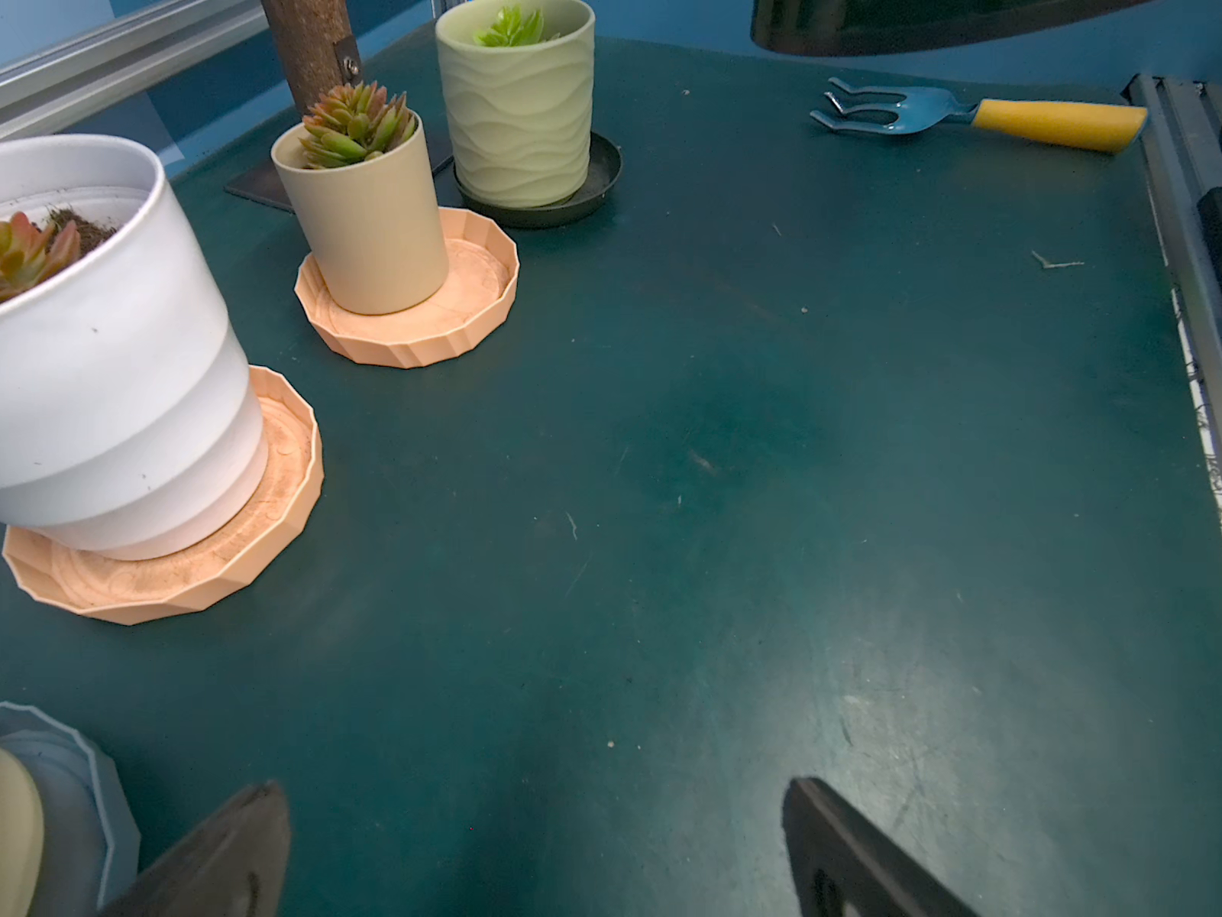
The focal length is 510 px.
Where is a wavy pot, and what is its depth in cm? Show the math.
Position in the image: (518, 93)
Opposite edges: (446, 103), (591, 103)
Span in pixels = 591 - 446 = 145 px
Real span ~ 9.8 cm
Depth = focal length * real span / span in pixels = 510 * 9.8 / 145 = 34.5 cm
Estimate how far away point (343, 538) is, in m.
0.247
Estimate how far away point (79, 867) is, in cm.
16.5
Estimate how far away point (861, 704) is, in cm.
19.6
